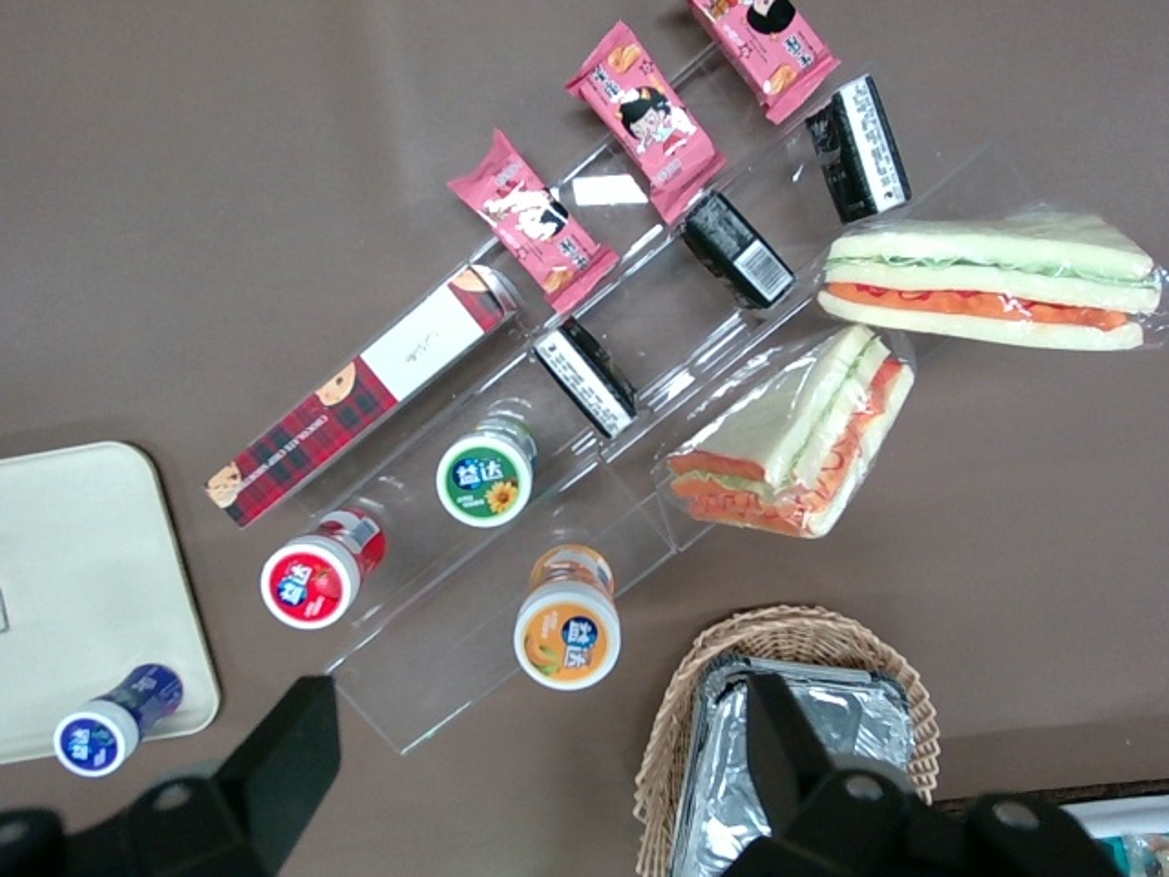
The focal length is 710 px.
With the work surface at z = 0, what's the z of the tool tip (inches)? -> 16.7 inches
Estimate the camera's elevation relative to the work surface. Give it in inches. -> 22.4 inches
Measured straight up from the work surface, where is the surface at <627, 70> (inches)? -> 2.6 inches
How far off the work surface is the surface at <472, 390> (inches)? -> 0.6 inches
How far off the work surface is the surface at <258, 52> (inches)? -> 0.0 inches
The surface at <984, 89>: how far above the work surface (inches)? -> 0.0 inches
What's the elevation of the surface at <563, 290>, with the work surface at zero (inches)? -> 2.1 inches
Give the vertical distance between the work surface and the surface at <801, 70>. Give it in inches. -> 2.3 inches
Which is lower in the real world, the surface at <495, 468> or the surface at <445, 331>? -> The surface at <445, 331>
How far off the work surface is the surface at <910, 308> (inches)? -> 7.5 inches
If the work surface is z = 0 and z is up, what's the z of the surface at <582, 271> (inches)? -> 2.2 inches
